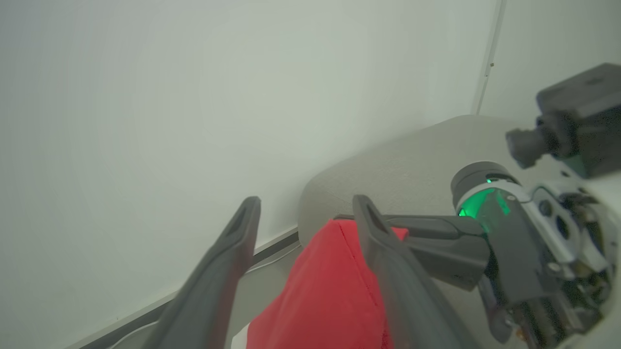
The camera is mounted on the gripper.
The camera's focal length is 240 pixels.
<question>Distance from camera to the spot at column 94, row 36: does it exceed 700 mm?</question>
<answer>no</answer>
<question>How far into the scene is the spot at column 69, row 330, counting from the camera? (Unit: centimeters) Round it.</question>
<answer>53</answer>
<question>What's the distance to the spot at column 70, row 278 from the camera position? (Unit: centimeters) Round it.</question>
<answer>50</answer>
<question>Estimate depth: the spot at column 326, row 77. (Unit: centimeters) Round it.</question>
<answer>76</answer>
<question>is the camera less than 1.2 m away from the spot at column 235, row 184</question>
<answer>yes</answer>
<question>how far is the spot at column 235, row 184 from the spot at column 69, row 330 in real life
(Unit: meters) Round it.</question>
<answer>0.53</answer>
